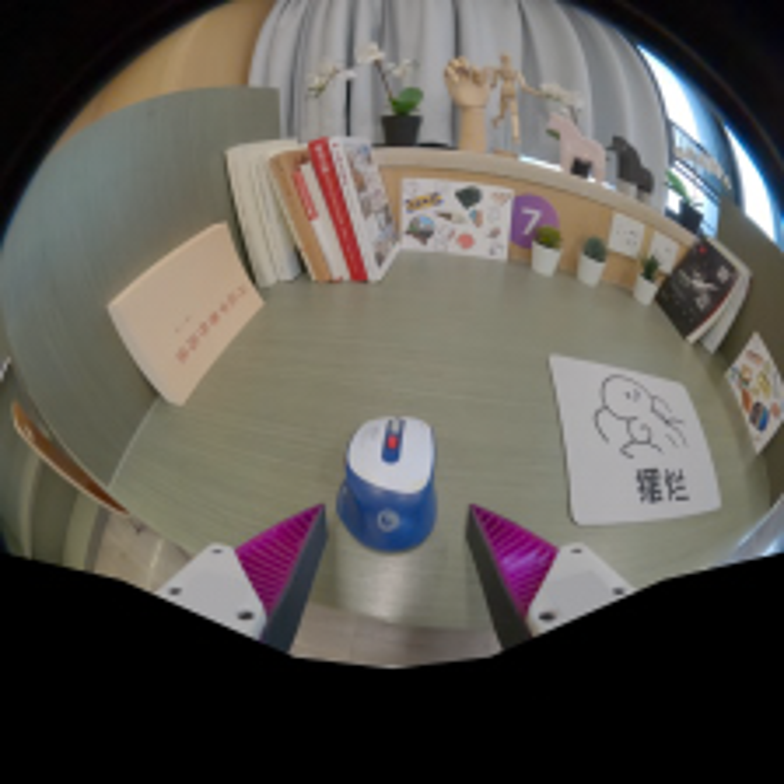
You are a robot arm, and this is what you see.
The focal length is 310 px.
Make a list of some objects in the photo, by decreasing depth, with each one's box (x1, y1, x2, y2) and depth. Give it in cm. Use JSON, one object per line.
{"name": "sticker sheet", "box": [399, 178, 514, 262], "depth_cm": 50.7}
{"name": "small potted plant", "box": [532, 224, 564, 276], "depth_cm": 46.2}
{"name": "small potted plant", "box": [578, 238, 606, 287], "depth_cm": 45.3}
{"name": "beige book", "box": [270, 147, 332, 284], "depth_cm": 32.7}
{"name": "red book", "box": [308, 136, 368, 280], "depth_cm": 31.3}
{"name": "beige book", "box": [108, 224, 262, 406], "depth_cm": 29.1}
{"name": "blue and white device", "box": [336, 416, 438, 553], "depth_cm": 18.9}

